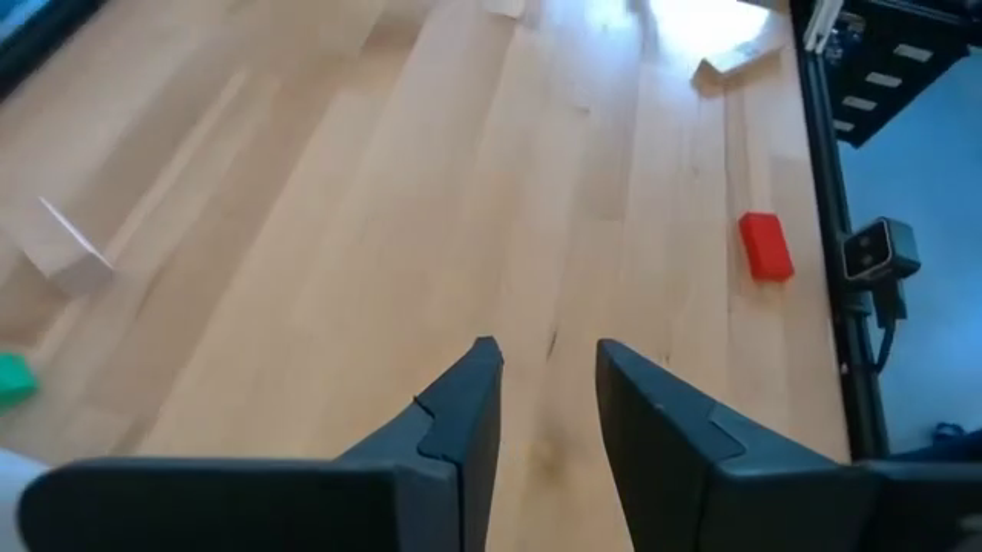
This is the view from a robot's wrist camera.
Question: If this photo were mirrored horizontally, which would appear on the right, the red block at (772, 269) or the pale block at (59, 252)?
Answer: The pale block

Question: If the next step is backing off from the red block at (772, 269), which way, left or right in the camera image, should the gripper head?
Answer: Left

